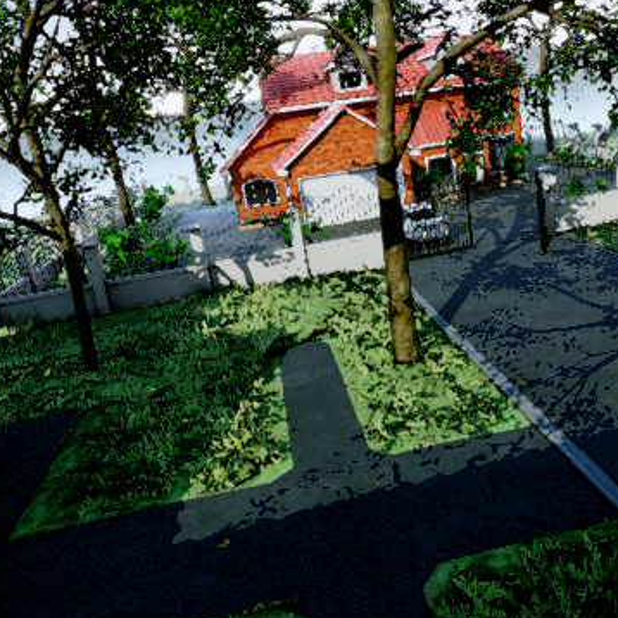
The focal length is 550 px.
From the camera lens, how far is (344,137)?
83.8 feet

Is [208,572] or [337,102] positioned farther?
[337,102]

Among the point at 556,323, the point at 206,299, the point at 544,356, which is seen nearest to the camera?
the point at 544,356

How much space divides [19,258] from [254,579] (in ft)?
60.1

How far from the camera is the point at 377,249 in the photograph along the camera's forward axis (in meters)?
19.6

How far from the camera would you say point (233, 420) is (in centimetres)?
1091

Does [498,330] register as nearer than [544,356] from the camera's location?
No

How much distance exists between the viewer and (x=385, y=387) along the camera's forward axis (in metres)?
11.2

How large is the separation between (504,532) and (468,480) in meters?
1.08

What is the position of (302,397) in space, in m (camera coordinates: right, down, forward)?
(-0.06, 1.70, 11.35)

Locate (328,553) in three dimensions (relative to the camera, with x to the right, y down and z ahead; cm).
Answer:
(30, 302, 740)

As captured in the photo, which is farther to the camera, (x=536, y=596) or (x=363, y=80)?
(x=363, y=80)

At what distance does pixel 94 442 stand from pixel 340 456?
14.8 feet

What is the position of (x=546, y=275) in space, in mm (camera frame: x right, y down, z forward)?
(7144, -1024, 15894)

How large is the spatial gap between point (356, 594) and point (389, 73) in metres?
8.60

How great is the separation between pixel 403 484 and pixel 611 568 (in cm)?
290

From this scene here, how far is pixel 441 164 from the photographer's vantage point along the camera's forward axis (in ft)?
125

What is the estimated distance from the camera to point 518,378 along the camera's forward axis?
10.7 meters

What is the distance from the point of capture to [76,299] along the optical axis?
44.9ft

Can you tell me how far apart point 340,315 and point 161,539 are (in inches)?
331

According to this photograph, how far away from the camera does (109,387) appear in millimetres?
13385

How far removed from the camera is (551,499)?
7.53 m

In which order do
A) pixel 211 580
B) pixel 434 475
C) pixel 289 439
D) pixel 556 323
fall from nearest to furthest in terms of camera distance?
pixel 211 580 < pixel 434 475 < pixel 289 439 < pixel 556 323
